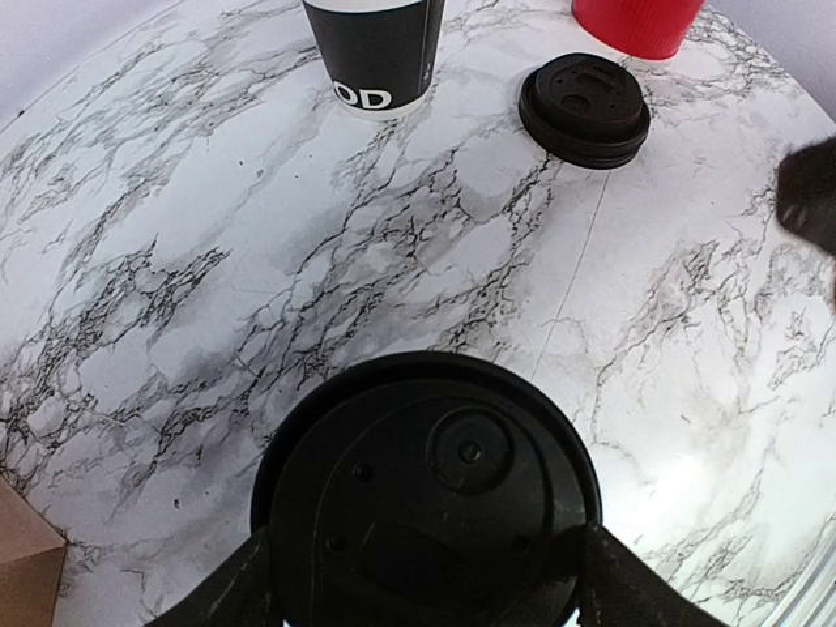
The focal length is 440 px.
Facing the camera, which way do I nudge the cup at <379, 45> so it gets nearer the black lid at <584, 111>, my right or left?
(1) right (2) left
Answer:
2
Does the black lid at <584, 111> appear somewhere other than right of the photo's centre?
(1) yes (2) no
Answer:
2
